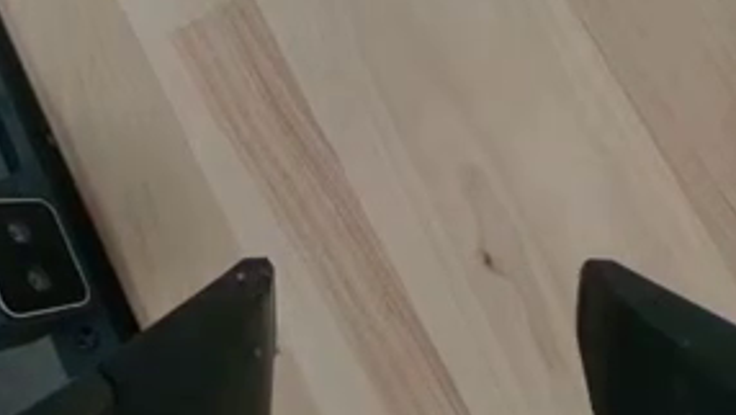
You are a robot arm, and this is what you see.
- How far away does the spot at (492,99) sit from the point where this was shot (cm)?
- Approx. 27.9 cm
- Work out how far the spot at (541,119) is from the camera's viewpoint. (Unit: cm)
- Approx. 27.4 cm
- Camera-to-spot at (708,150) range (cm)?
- Approx. 26.1 cm
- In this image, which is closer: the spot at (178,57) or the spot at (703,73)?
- The spot at (703,73)
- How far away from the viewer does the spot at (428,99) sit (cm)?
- Approx. 28.4 cm
